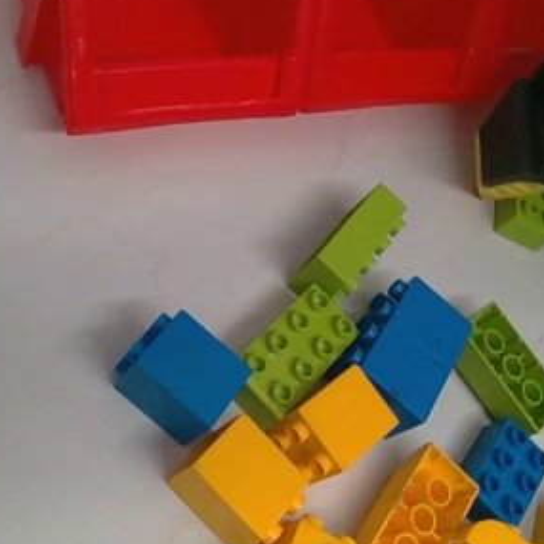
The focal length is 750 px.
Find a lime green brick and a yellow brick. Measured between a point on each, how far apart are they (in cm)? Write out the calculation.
Lime green brick: pixel (308, 338), depth ≈ 33.1 cm
Yellow brick: pixel (409, 529), depth ≈ 32.0 cm
Offset in the image plane ≈ 9.2 cm
Depth offset = 33.1 - 32.0 = 1.1 cm
Straight-line distance = √(offset in the image plane² + depth offset²) = √(9.2² + 1.1²) = 9.3 cm
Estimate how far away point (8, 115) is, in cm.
33.0
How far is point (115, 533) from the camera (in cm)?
28.6
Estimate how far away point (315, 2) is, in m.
0.340
